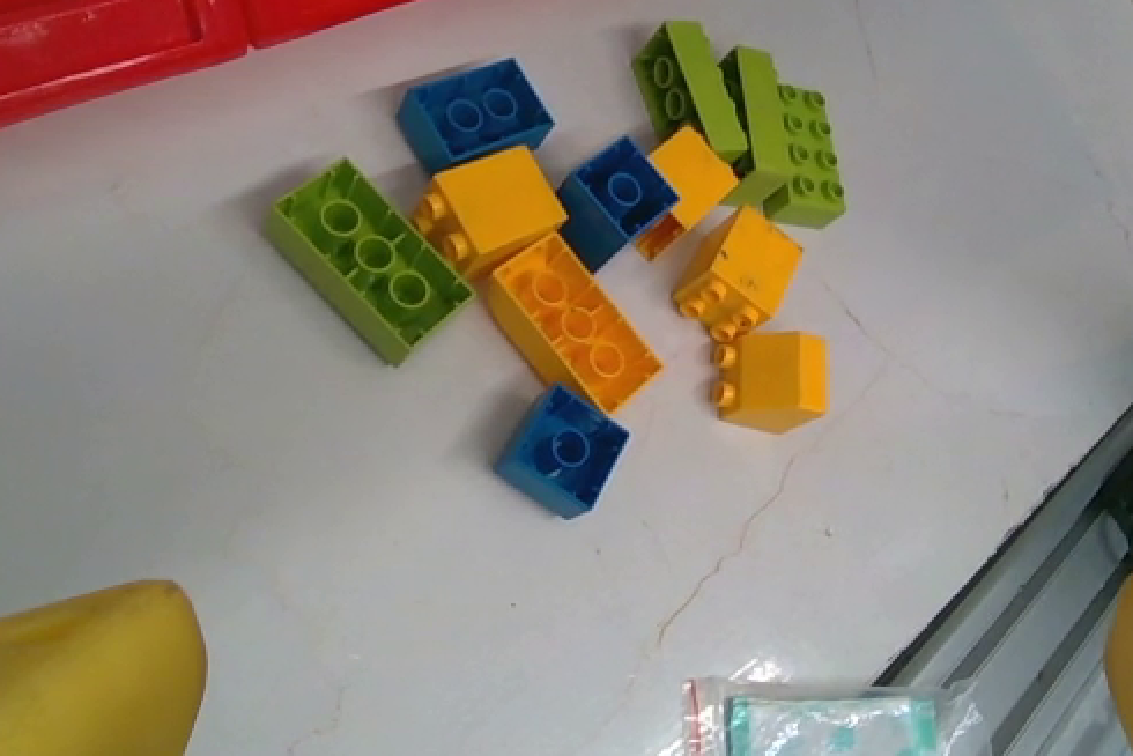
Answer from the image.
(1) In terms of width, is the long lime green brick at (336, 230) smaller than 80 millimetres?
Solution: yes
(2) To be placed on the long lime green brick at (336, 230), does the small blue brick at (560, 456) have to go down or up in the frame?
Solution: up
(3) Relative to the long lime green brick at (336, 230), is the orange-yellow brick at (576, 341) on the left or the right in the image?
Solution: right
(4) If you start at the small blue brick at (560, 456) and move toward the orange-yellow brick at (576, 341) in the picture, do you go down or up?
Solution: up
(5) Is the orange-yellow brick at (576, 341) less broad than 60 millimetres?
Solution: yes
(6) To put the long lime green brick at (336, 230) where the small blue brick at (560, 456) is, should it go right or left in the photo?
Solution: right
